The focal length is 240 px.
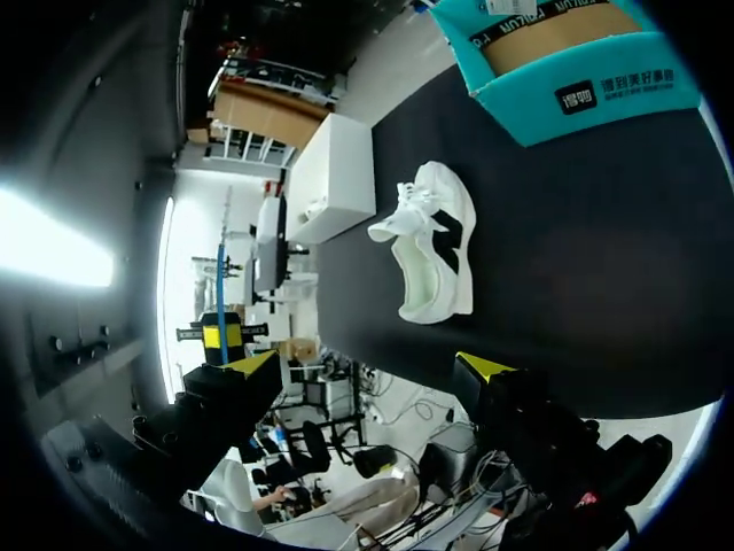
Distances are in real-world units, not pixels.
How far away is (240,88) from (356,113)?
1.681 metres

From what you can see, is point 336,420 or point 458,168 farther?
point 336,420

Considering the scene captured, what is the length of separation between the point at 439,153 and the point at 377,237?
244mm

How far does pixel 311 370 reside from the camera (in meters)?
2.329

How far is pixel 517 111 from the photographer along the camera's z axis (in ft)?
0.704

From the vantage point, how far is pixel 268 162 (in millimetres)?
4409

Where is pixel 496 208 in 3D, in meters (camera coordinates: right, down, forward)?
(0.207, -0.102, 0.348)

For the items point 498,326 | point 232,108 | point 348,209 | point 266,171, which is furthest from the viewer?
point 266,171

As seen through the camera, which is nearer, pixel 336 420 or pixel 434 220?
pixel 434 220

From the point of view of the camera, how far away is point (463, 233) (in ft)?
1.231

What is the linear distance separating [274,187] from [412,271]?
5079 millimetres

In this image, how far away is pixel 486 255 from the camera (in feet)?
1.191

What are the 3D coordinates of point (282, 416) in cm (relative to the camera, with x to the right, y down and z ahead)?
(-92.6, 155.8, 215.4)

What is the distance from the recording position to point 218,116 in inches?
99.95

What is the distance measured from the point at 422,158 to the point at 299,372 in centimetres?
244.0

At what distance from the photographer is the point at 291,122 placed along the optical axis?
9.530 ft

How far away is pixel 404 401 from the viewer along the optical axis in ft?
5.088

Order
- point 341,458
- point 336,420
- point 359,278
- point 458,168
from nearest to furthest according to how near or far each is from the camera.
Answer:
point 458,168
point 359,278
point 336,420
point 341,458

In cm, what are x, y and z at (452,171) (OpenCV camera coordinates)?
(15.0, -17.8, 39.3)

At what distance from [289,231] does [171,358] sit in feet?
14.878

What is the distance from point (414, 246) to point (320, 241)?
0.568 m

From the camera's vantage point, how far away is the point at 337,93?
2729mm
